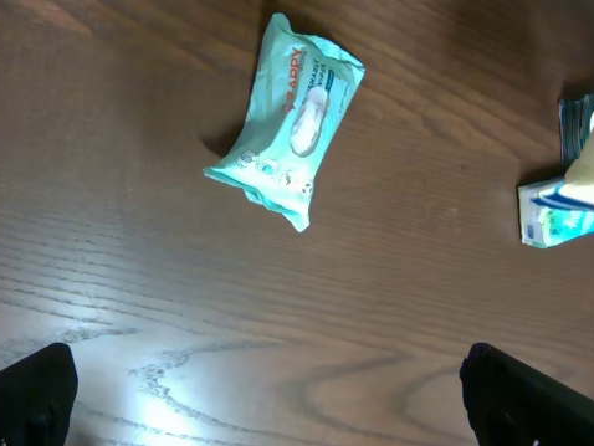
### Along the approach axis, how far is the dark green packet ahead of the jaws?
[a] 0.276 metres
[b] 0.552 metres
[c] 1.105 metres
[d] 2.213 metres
a

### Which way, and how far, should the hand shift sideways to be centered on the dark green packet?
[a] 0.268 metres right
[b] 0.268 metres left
a

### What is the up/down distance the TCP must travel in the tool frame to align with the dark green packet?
0.010 metres up

